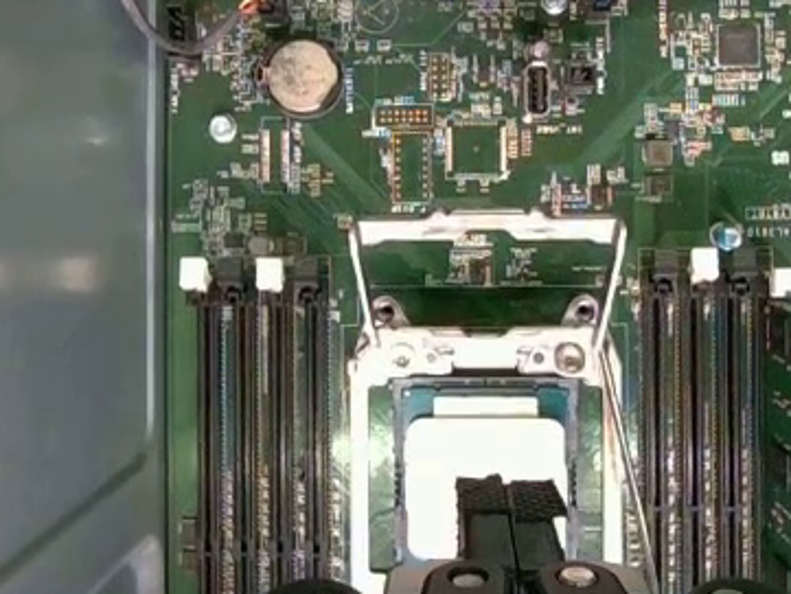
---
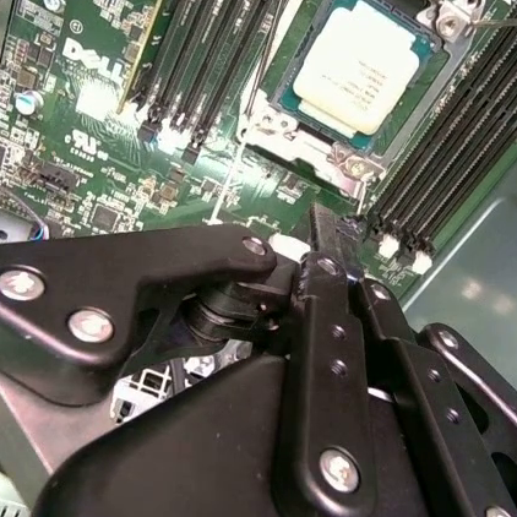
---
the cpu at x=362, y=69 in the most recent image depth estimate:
0.202 m.
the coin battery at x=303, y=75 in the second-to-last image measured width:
0.022 m.
